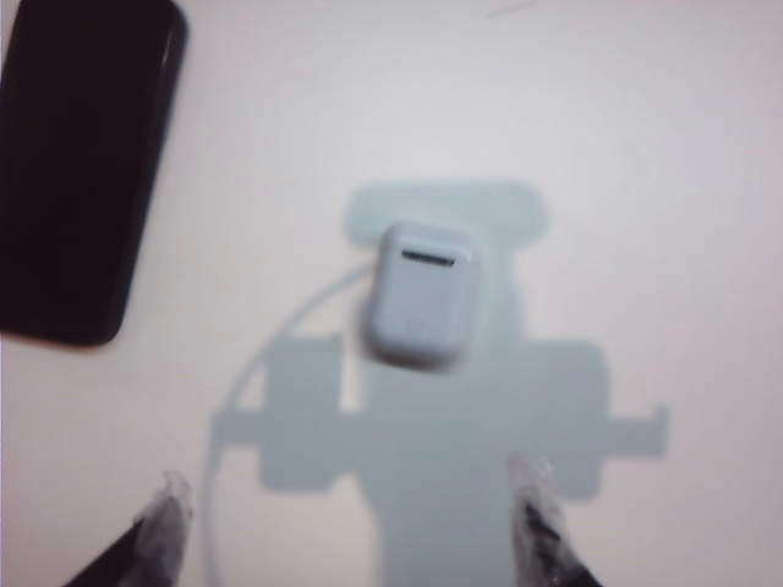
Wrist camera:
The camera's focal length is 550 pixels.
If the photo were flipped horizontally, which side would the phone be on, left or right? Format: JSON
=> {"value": "right"}
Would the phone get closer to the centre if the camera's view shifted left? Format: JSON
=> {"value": "yes"}
